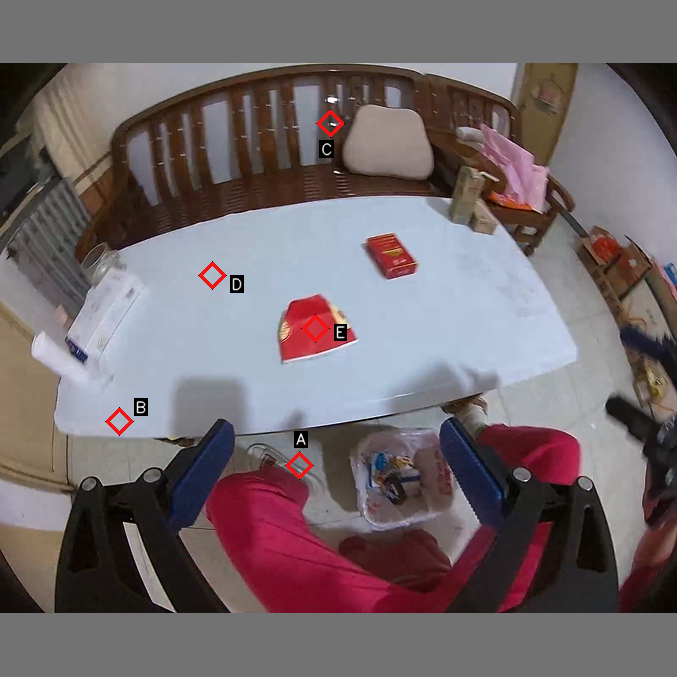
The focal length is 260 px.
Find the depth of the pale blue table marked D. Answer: 16.8 in from the camera.
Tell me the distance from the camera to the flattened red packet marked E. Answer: Close to 13.6 in.
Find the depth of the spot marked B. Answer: 11.8 in, roughly.
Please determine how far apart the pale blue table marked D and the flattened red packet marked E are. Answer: Looks like 9.5 in.
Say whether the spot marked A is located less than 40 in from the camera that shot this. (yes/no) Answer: Yes.
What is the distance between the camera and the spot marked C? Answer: 36.3 in or so.
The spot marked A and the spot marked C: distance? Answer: About 58.4 in.
